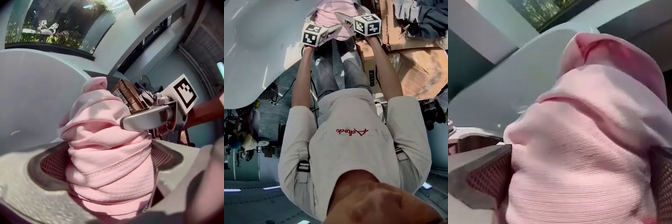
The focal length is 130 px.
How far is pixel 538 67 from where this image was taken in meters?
0.511

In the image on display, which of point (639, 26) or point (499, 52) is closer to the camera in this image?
point (639, 26)

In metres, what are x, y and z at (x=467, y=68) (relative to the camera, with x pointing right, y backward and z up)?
(-0.727, -0.901, 0.304)

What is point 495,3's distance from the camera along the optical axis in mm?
437

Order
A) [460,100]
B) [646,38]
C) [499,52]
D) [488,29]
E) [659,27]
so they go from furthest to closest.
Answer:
[460,100]
[499,52]
[488,29]
[646,38]
[659,27]

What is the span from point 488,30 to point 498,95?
0.397 meters

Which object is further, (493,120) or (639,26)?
(493,120)

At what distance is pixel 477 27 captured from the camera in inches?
17.55

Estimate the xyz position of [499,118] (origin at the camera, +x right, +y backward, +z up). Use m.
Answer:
(-0.479, -1.036, -0.059)

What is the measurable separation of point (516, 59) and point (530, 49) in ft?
0.302

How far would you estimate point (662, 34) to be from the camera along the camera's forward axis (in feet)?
1.005

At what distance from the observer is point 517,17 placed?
528 millimetres

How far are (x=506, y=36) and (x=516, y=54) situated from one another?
0.091 meters

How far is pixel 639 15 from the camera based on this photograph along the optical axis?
0.277 metres

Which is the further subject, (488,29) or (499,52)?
(499,52)

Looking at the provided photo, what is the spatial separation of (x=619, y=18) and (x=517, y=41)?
425mm

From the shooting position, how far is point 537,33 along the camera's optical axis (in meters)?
0.608

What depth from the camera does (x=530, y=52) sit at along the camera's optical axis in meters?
0.462

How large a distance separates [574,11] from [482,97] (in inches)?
30.73

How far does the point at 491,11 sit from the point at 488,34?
0.098 metres

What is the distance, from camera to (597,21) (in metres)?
0.369

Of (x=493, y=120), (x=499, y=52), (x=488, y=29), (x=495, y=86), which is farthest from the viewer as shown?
(x=493, y=120)

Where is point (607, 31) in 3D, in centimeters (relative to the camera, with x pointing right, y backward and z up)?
(14.9, -35.0, 25.7)
